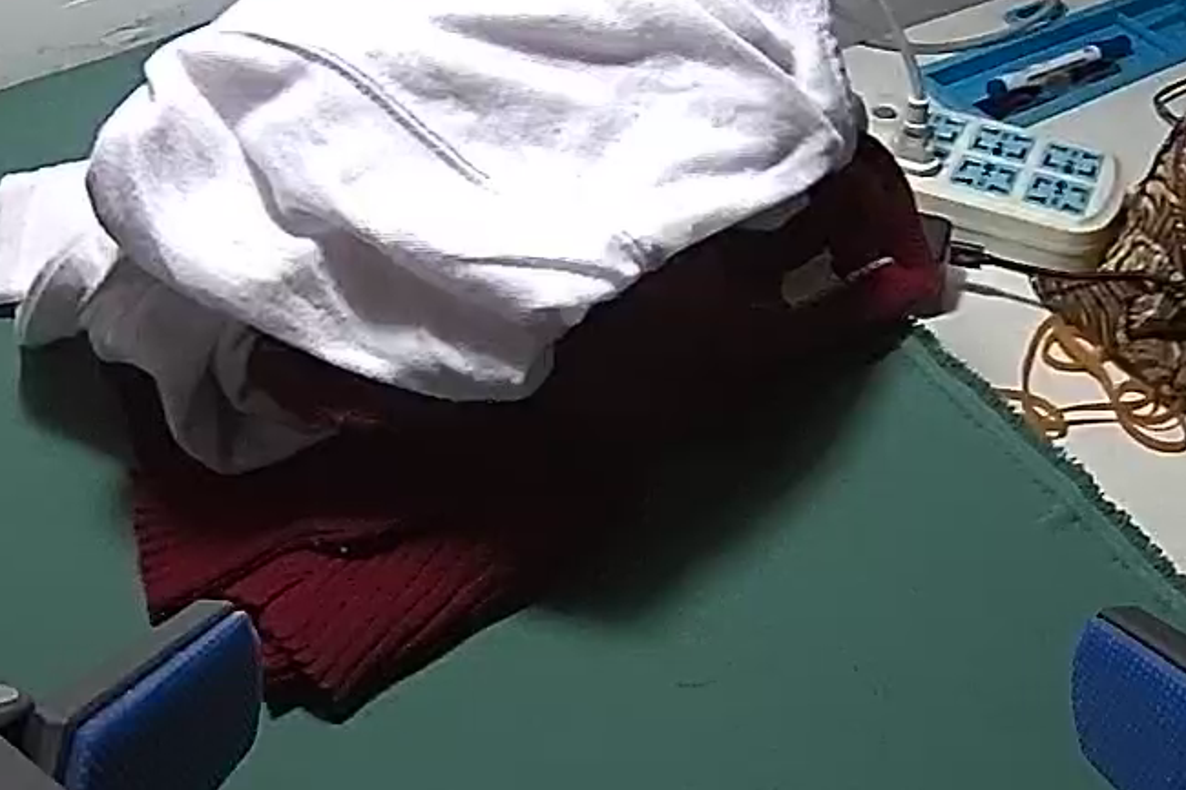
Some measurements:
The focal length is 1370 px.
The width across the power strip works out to 101 mm.
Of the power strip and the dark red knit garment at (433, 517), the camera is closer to the dark red knit garment.
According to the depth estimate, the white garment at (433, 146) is 396 mm from the camera.
